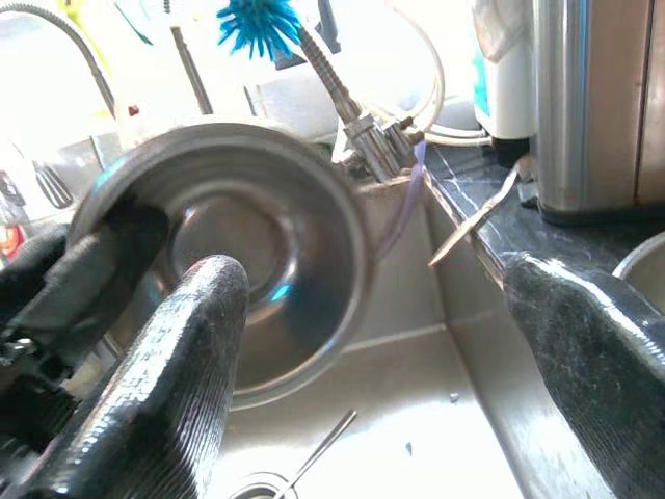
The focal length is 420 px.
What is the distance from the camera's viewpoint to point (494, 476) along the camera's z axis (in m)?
0.39

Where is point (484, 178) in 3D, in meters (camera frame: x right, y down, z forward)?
(0.146, -0.071, 0.396)

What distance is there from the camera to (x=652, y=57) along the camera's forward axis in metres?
0.23

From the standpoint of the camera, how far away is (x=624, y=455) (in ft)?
0.22

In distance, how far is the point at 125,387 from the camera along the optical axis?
0.188ft

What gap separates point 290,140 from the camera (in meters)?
0.15

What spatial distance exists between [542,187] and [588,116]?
5.9cm

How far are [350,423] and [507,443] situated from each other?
0.579 ft

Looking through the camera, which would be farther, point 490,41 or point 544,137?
point 490,41

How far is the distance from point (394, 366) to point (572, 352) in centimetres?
47.8

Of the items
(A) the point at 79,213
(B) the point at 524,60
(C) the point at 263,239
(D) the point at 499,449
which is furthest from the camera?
(D) the point at 499,449

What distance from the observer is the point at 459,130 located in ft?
1.47

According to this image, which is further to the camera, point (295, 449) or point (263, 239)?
point (295, 449)

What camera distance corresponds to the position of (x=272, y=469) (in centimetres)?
46.3

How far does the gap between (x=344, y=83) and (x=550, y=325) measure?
25.8 cm

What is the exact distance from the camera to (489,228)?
323 mm

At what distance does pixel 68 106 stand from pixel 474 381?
0.59 metres

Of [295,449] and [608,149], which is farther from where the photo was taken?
[295,449]

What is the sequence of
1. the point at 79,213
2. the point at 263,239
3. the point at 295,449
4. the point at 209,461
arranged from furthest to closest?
the point at 295,449, the point at 263,239, the point at 79,213, the point at 209,461

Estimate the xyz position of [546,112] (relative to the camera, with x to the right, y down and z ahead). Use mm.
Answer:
(141, -92, 271)

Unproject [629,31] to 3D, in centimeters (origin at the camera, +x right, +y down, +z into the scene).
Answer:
(16.2, -12.1, 22.3)

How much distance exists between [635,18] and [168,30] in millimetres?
399

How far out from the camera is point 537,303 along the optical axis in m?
0.09
